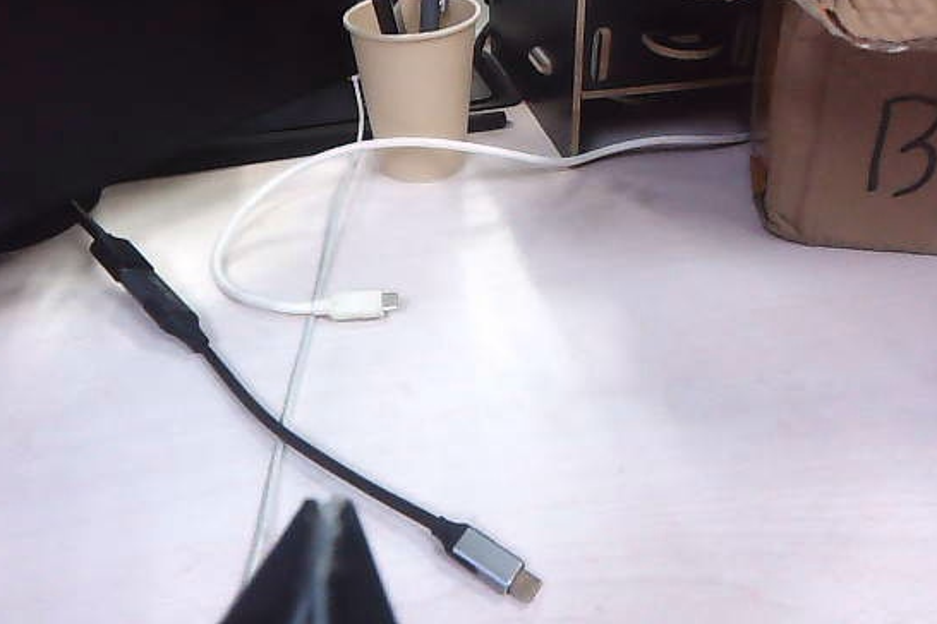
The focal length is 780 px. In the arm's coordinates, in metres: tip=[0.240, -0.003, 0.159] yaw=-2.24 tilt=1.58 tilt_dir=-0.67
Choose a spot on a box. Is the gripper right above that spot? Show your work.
Box: at (848, 108)
Going straight down, the gripper lands: below the image
Offset right in the image ≈ 0.192 m
Offset up in the image ≈ 0.250 m
Image right, in the arm's axes = (cos(yaw), sin(yaw)) = (cos(-2.24), sin(-2.24)) = (-0.620, -0.784)
Image up, in the arm's axes = (-sin(yaw), cos(yaw)) = (0.784, -0.620)
Move = offset right · image right + offset up · image up = 0.192 · (-0.620, -0.784) + 0.250 · (0.784, -0.620) = (0.077, -0.306) m
New position = tip + move = (0.240, -0.003) + (0.077, -0.306) = (0.317, -0.309) m
Distance to move = √(0.077² + (-0.306)²) = 0.316 m
Lined up (within 0.02 m)? 0.316 ≥ 0.02, so no
